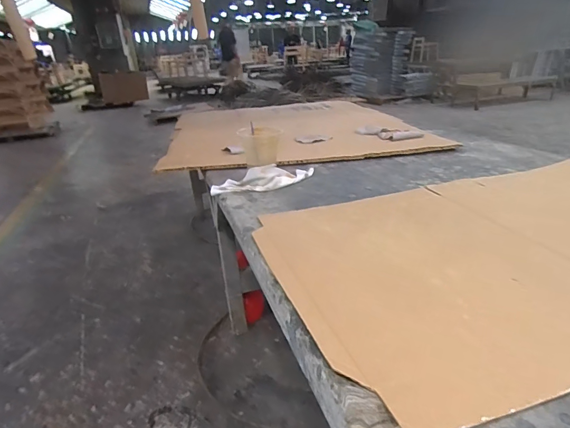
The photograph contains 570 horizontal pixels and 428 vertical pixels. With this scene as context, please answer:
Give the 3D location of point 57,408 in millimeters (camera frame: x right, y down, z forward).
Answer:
(-674, 576, 1128)

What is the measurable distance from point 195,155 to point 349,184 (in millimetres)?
553

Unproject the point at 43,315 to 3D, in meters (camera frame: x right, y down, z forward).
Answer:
(-1.087, 0.455, 1.713)

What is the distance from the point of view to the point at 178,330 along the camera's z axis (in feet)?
4.680

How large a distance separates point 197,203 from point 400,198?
5.092 feet

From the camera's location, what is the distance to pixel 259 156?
36.43 inches

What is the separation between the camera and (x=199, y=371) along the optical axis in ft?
4.044

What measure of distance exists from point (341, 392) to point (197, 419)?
0.869 metres

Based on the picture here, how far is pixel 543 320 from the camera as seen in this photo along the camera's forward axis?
1.460 ft

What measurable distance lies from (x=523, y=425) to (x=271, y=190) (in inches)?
27.11

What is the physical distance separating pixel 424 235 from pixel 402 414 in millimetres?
378

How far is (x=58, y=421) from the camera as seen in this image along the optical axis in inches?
43.05

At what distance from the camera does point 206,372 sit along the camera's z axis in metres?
1.227

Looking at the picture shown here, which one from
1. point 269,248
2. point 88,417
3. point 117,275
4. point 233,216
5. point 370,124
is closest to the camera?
point 269,248

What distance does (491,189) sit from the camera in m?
0.841

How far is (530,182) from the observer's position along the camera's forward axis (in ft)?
2.846

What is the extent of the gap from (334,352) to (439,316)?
0.159 metres

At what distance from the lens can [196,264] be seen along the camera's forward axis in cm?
175.6

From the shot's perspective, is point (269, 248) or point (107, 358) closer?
point (269, 248)

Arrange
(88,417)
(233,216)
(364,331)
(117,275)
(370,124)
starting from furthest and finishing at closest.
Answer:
(117,275)
(370,124)
(88,417)
(233,216)
(364,331)

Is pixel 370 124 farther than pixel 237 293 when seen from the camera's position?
Yes

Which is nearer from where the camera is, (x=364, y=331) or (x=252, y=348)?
(x=364, y=331)

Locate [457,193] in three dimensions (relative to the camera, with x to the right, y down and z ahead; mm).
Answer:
(382, -46, 829)
